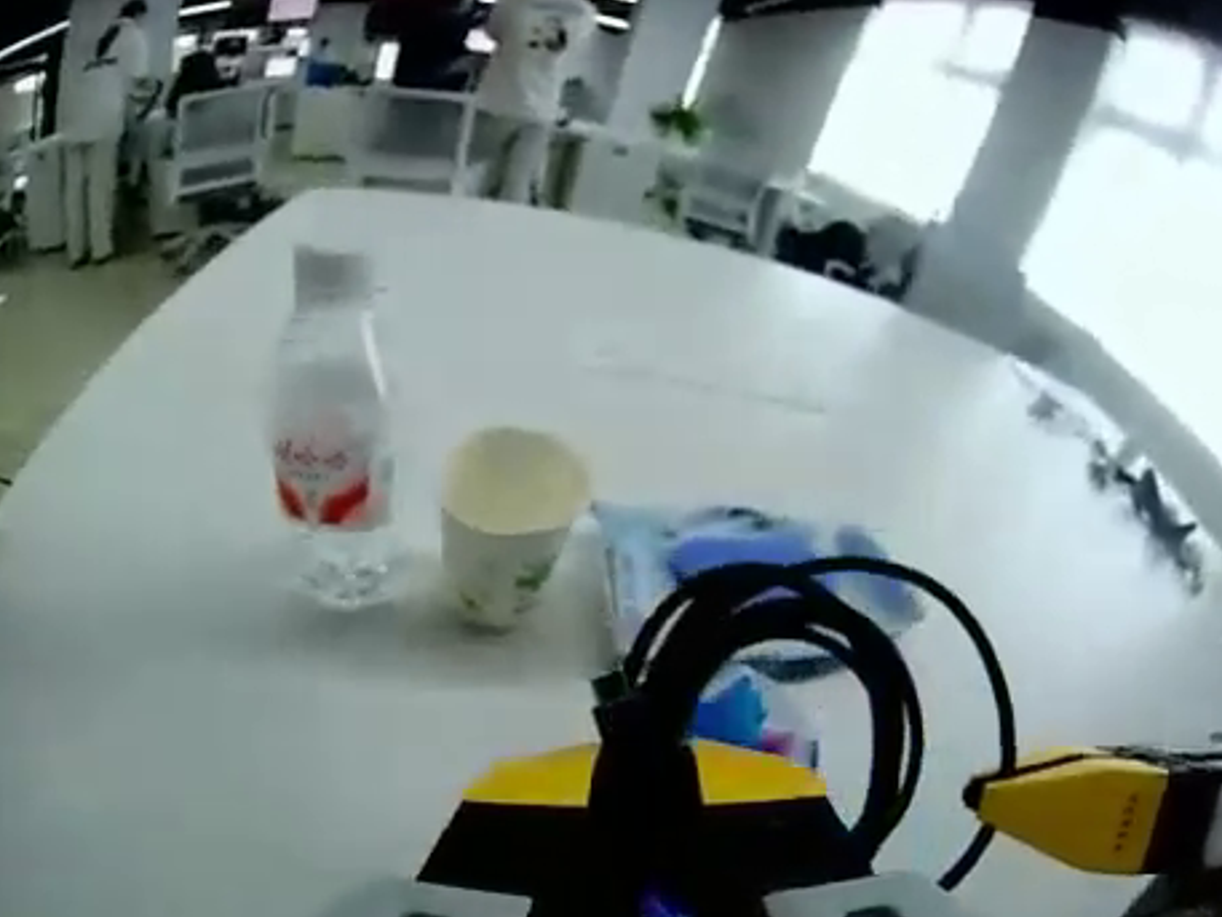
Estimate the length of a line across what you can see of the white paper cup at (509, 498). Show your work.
True size ≈ 9.1 cm
Opposite edges: (455, 602), (544, 434)
Size in the image = √((544 - 455)² + (602 - 434)²) = 190 px
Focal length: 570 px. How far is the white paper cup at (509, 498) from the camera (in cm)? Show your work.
Depth = focal length × true size / size in the image = 570 × 9.1 / 190 = 27.3 cm
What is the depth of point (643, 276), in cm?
74.8
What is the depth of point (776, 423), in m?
0.53
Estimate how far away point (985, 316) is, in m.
1.38
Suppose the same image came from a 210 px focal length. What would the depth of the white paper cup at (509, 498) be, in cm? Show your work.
Depth = focal length × true size / size in the image = 210 × 9.1 / 190 = 10.1 cm
